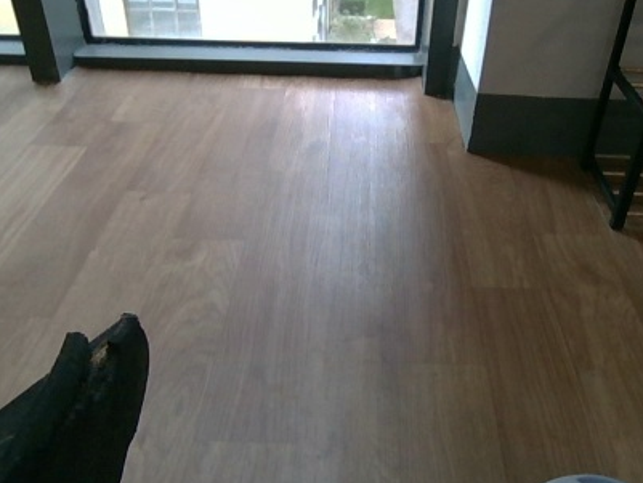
Q: distance from the spot at pixel column 369, row 469 to the spot at pixel column 558, row 153?
1. 1.517 meters
2. 0.736 meters
3. 3.126 meters
A: 2
Q: distance from the spot at pixel column 497, row 185 to the spot at pixel column 528, row 478?
1. 0.530 meters
2. 0.857 meters
3. 0.202 meters
4. 0.327 meters
A: 1
Q: distance from the spot at pixel column 294, row 209 to the spot at pixel column 356, row 236?
1. 0.114 meters
2. 0.057 meters
A: 1
Q: Estimate the distance between the camera and the spot at pixel column 247, row 271.
1. 0.292 meters
2. 0.589 meters
3. 0.415 meters
4. 0.836 meters
A: 4
Q: Please tell me the depth of the spot at pixel column 558, row 153 as seen from the camera.
1. 2.277 meters
2. 0.551 meters
3. 1.120 meters
A: 3
Q: Depth estimate for the spot at pixel column 356, row 236, please.
1. 0.432 meters
2. 0.902 meters
3. 0.207 meters
A: 2
Q: Give me the depth of the spot at pixel column 497, row 185.
1. 2.218 meters
2. 1.016 meters
3. 0.465 meters
4. 0.213 meters
A: 2
